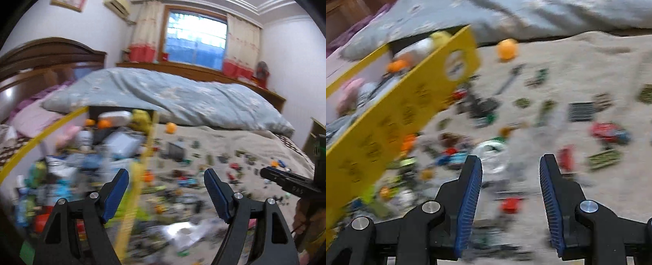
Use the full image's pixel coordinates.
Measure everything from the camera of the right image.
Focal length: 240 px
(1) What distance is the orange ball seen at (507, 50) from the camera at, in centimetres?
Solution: The camera is separated from the orange ball seen at (507, 50) by 43.7 cm.
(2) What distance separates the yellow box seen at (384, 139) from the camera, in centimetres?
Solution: The camera is separated from the yellow box seen at (384, 139) by 31.2 cm.
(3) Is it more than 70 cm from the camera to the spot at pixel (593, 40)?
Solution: no
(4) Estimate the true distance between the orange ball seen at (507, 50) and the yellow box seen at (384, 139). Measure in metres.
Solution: In the real scene, the orange ball seen at (507, 50) and the yellow box seen at (384, 139) are separated by 0.279 m, point to point.
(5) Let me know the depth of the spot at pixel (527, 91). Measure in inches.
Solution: The range from the camera to the spot at pixel (527, 91) is 14.0 in.
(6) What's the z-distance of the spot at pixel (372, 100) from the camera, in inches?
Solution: Seen from the camera, the spot at pixel (372, 100) lies at a depth of 15.3 in.
